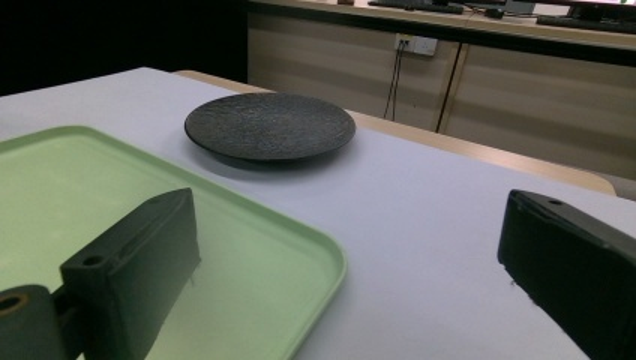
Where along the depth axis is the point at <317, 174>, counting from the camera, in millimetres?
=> About 350 millimetres
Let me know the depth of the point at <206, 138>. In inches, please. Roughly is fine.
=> About 15 inches
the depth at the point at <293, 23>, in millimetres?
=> About 1553 millimetres
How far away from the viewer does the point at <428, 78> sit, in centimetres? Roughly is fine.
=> About 142 centimetres
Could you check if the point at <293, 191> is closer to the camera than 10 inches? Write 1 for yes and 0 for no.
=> 0
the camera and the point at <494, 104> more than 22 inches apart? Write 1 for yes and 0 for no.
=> 1
